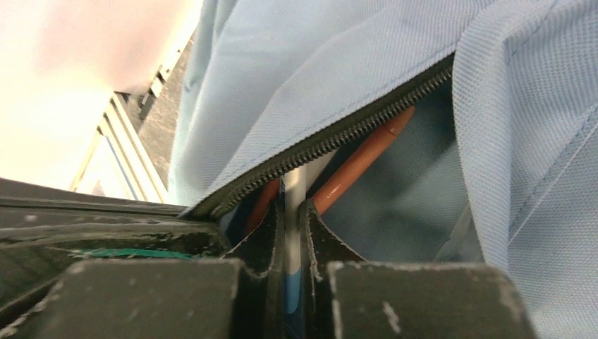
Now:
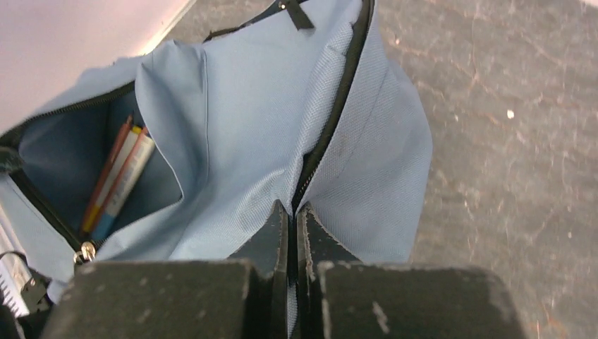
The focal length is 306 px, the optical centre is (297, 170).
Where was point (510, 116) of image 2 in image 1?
out of view
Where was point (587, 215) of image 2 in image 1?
out of view
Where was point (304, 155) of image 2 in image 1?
moved
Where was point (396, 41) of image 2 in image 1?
out of view
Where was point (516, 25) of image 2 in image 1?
out of view
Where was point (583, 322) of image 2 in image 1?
out of view
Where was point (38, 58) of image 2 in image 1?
out of view
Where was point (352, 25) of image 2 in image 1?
out of view
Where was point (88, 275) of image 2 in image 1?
on the gripper
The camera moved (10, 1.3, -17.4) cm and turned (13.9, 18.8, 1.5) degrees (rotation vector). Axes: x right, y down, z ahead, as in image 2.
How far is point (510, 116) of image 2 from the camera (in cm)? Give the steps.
In image 1: out of view, so can't triangulate
Estimated depth ≈ 33.4 cm
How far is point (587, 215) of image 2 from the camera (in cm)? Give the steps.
In image 1: out of view, so can't triangulate
Estimated depth ≈ 30.0 cm
